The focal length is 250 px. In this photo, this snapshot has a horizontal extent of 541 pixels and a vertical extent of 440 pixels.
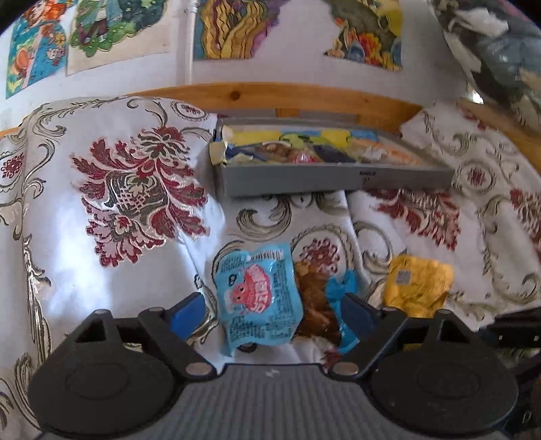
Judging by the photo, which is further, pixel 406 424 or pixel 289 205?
pixel 289 205

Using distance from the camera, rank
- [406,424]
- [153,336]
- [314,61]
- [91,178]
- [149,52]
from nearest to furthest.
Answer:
[406,424]
[153,336]
[91,178]
[149,52]
[314,61]

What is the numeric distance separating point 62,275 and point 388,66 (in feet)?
2.433

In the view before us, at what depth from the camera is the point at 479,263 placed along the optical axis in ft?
0.779

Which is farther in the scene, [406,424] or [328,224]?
[328,224]

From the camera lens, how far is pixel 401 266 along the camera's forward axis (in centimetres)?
19.4

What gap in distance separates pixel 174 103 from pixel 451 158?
19.03 inches

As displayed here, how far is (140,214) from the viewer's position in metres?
0.199

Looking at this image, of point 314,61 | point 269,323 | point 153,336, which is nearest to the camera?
point 153,336

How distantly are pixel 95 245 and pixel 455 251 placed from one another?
0.369 metres

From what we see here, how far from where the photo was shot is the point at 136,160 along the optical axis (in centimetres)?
23.4

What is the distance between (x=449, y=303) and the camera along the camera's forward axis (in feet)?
0.650

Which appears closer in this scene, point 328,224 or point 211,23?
point 328,224

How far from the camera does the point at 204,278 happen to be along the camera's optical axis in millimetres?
200

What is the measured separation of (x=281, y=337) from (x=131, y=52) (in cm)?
58.6

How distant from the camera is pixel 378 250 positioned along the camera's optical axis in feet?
0.735

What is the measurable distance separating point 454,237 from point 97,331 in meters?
0.344

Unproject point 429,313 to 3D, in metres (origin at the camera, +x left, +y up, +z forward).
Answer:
(-0.122, -0.061, 0.161)

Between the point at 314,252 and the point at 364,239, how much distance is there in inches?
2.20

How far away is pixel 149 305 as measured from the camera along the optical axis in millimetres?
156

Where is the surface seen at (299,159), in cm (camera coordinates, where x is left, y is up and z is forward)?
(-3.0, 8.5, 27.6)

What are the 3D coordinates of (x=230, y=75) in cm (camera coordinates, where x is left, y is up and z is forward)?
(8.9, 33.5, 44.9)

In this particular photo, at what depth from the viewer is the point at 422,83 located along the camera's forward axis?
530 mm
